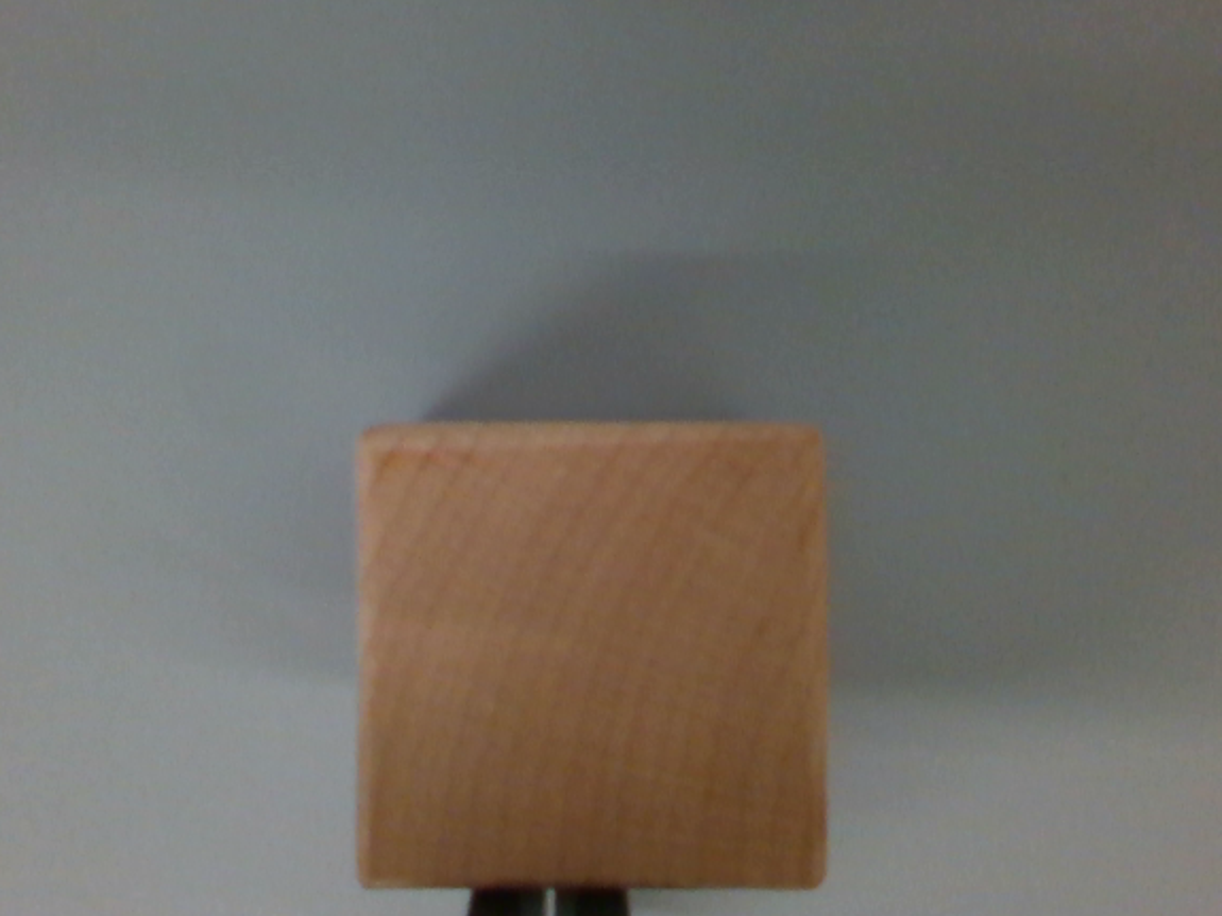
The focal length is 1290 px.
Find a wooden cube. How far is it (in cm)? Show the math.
Location: (596, 679)
Opposite edges: (362, 655), (825, 655)
Apparent size = 825 - 362 = 463 px
Physical size: about 4.2 cm
Depth = focal length * physical size / apparent size = 1290 * 4.2 / 463 = 11.7 cm
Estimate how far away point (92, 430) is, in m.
0.16
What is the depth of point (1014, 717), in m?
0.16
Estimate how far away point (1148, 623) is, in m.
0.16
